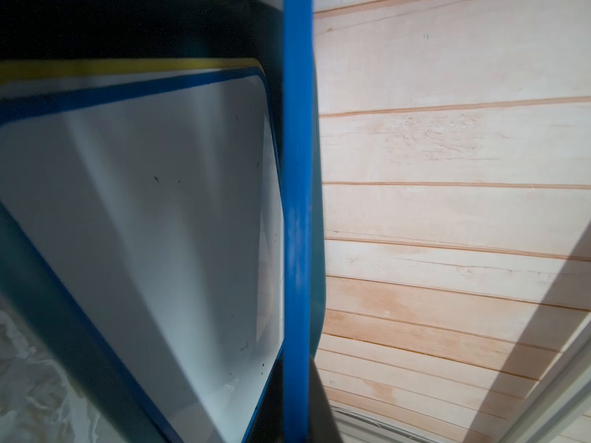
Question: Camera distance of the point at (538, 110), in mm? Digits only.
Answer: 186

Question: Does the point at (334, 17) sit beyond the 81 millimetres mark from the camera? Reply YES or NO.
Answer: YES

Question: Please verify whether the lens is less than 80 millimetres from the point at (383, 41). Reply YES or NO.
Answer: NO

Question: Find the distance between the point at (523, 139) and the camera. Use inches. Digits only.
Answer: 7.8

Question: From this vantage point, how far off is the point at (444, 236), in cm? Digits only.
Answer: 26.7

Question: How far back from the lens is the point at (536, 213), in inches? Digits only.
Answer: 8.9

